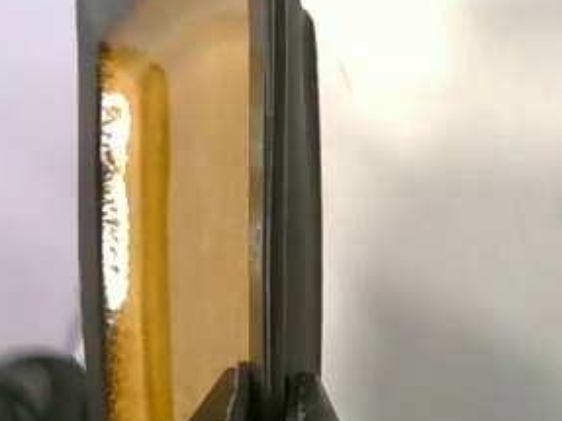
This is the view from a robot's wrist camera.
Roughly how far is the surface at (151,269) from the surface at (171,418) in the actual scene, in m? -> 0.049m
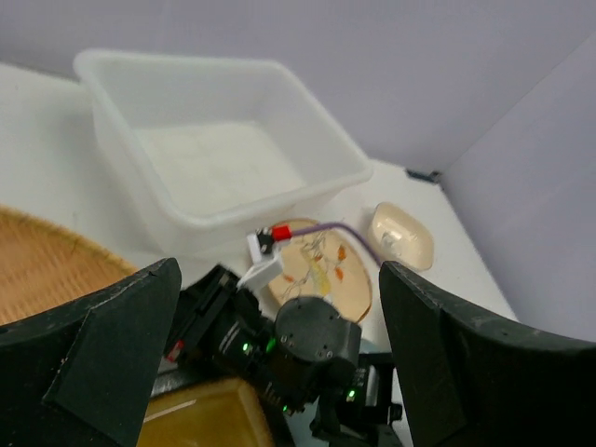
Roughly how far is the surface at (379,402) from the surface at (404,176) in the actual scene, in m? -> 0.717m
